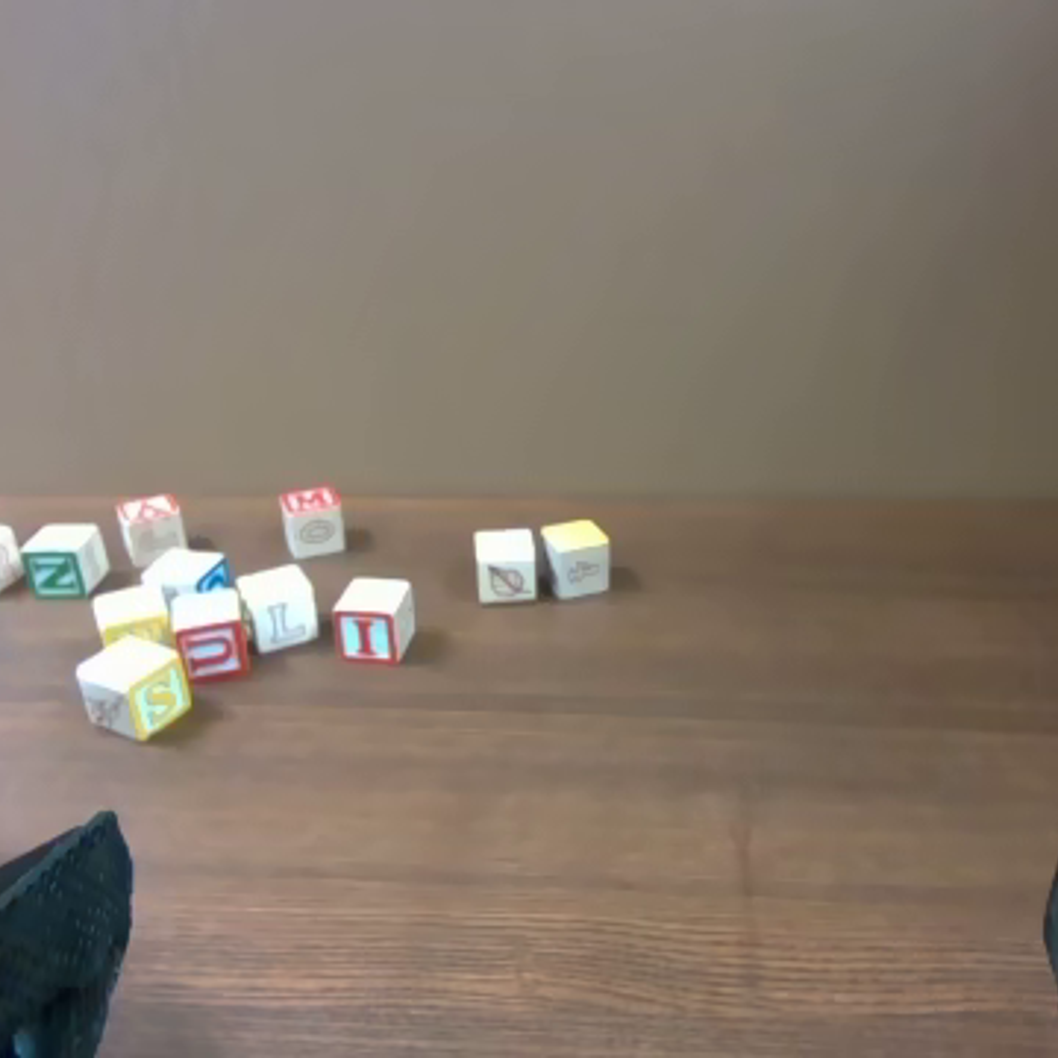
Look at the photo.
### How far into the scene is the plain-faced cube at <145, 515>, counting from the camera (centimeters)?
Around 54 centimeters

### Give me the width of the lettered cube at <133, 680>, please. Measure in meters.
Around 0.04 meters

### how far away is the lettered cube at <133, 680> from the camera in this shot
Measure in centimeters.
Around 39 centimeters

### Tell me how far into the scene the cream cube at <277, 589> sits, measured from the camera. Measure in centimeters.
Around 46 centimeters

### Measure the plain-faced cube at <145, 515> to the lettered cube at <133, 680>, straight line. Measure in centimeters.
Around 18 centimeters

